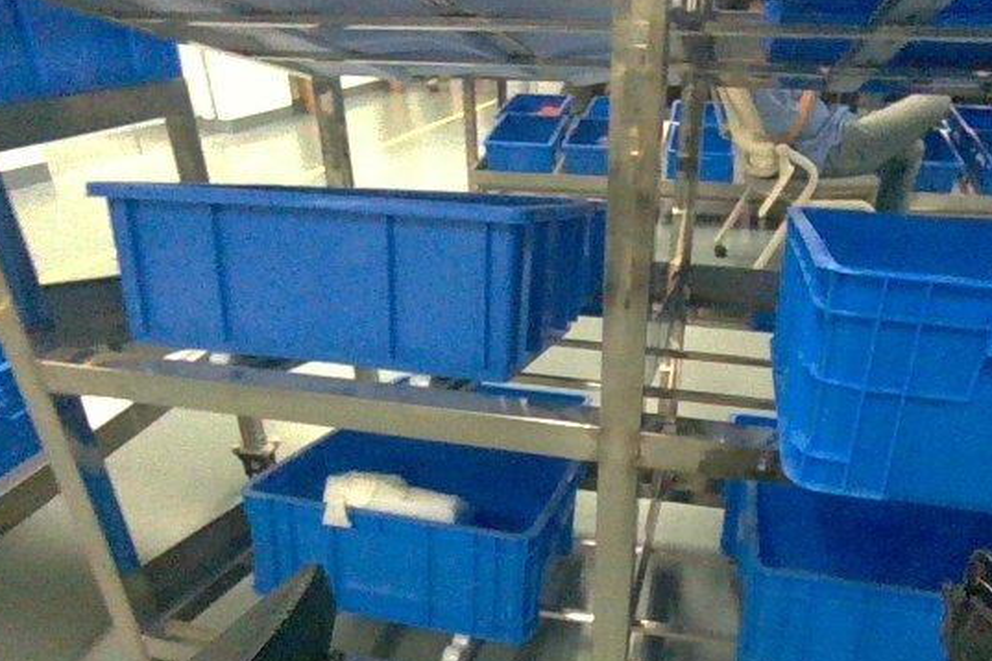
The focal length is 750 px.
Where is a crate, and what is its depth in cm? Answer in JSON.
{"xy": [411, 281], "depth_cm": 73.5}
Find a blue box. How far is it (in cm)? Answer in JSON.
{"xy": [965, 360], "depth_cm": 48.0}
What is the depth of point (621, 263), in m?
0.62
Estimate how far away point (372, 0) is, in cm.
73.6
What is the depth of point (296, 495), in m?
1.10
